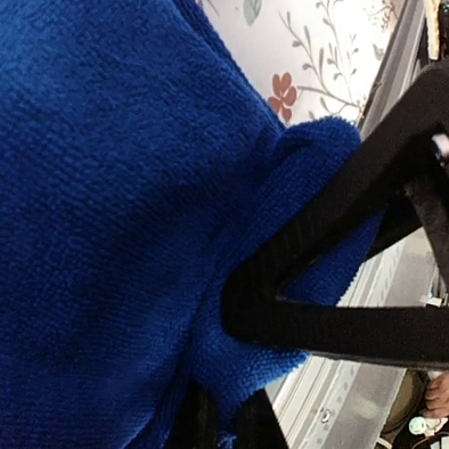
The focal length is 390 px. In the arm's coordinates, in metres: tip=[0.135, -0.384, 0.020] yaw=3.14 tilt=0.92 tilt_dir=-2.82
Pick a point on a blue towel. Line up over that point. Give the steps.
Blue towel: pixel (76, 163)
Spot straight below the gripper: (182, 371)
Offset right in the image ≈ -0.027 m
Offset up in the image ≈ 0.062 m
Image right, in the arm's axes = (cos(yaw), sin(yaw)) = (cos(3.14), sin(3.14)) = (-1.000, 0.002)
Image up, in the arm's axes = (-sin(yaw), cos(yaw)) = (-0.002, -1.000)
Move = offset right × image right + offset up × image up = -0.027 × (-1.000, 0.002) + 0.062 × (-0.002, -1.000) = (0.027, -0.062) m
New position = tip + move = (0.135, -0.384) + (0.027, -0.062) = (0.162, -0.446) m
Length of the move = √(0.027² + (-0.062)²) = 0.068 m
Lined up before moving (within 0.02 m)? 0.068 ≥ 0.02, so no
